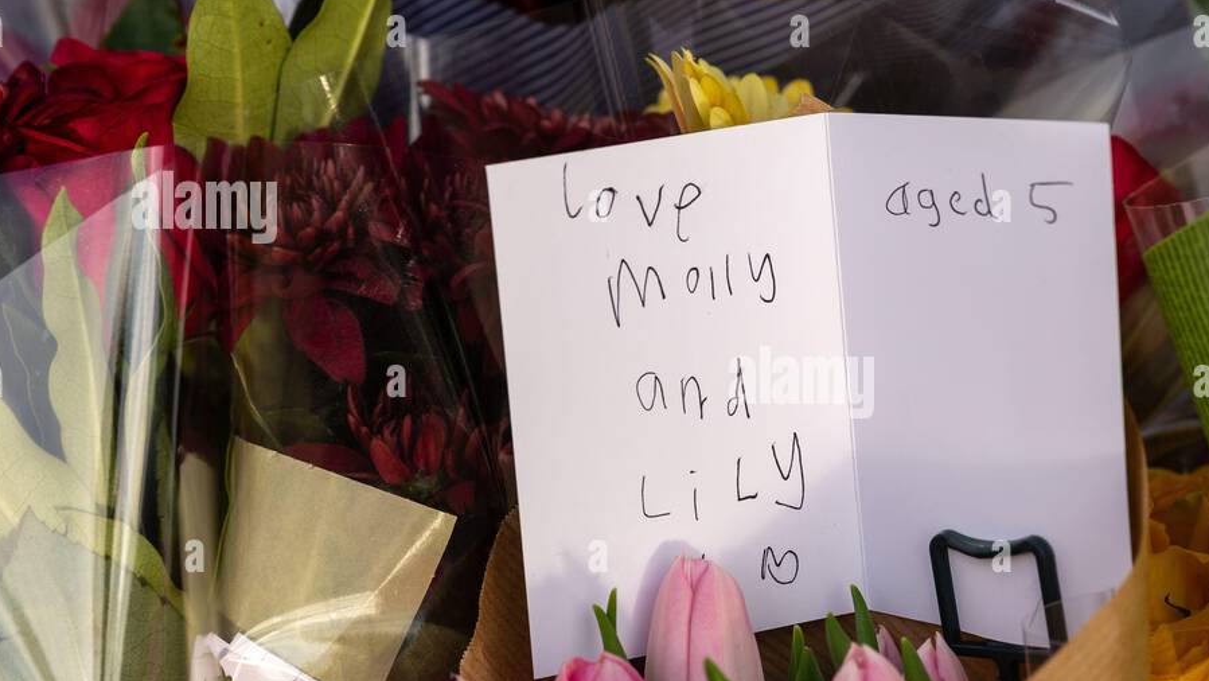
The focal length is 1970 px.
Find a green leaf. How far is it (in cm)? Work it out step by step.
Position in the image: (77, 353)
Edges: (59, 195), (101, 502)
Size in pixels = sqrt((101 - 59)^2 + (502 - 195)^2) = 310 px
True size ≈ 9.0 cm
Depth = focal length * true size / size in pixels = 1970 * 9.0 / 310 = 57.2 cm
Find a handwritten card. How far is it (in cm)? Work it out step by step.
Position in the image: (812, 366)
Edges: (514, 392), (1116, 339)
Size in pixels = sqrt((1116 - 514)^2 + (392 - 339)^2) = 604 px
True size ≈ 18.0 cm
Depth = focal length * true size / size in pixels = 1970 * 18.0 / 604 = 58.7 cm
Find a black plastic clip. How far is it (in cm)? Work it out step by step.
Position in the image: (991, 552)
Edges: (954, 530), (1026, 657)
Size in pixels = sqrt((1026 - 954)^2 + (657 - 530)^2) = 146 px
True size ≈ 4.2 cm
Depth = focal length * true size / size in pixels = 1970 * 4.2 / 146 = 56.7 cm
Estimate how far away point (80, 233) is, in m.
0.57
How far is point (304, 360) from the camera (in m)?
0.59
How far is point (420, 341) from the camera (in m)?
0.60
